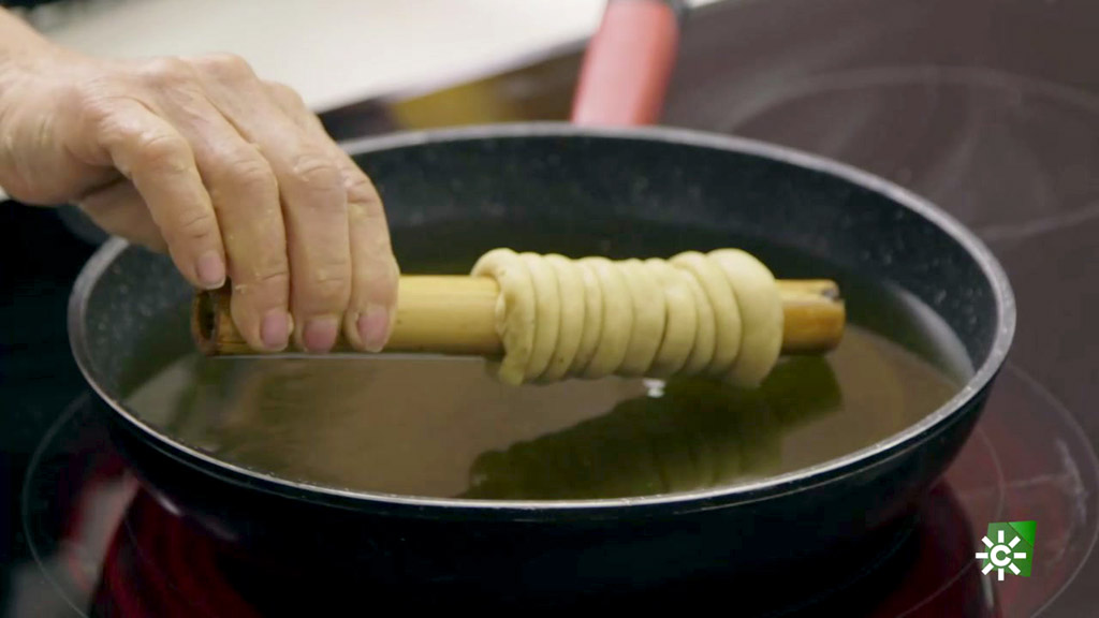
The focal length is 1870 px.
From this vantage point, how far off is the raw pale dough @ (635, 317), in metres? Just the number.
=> 0.654
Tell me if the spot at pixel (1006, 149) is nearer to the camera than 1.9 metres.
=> yes
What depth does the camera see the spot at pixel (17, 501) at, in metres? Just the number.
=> 0.673
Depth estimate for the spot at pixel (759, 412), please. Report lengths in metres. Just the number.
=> 0.685
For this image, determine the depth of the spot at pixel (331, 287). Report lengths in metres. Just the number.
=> 0.590
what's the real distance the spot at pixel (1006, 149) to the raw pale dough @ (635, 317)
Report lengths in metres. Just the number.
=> 0.311
